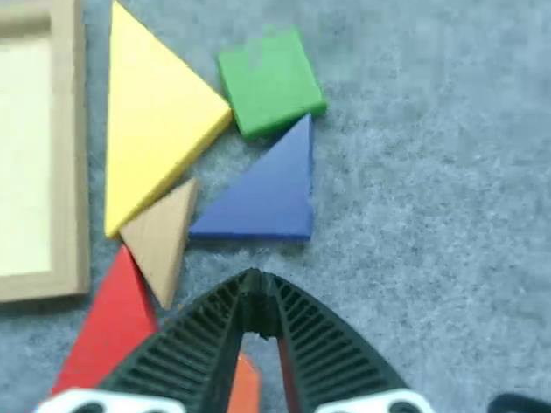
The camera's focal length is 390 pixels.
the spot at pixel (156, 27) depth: 17.2 cm
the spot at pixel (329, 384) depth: 8.1 cm
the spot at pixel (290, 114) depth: 15.1 cm
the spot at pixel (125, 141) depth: 15.4 cm
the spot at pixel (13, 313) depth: 15.4 cm
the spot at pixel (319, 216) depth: 15.3 cm
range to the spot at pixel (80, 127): 16.3 cm
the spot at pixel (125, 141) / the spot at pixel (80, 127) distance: 2.5 cm
